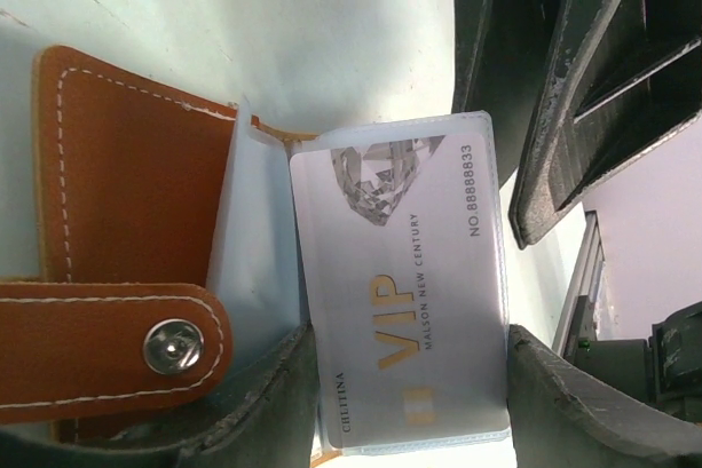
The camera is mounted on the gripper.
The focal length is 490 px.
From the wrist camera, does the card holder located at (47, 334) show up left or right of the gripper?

Pretty sure it's left.

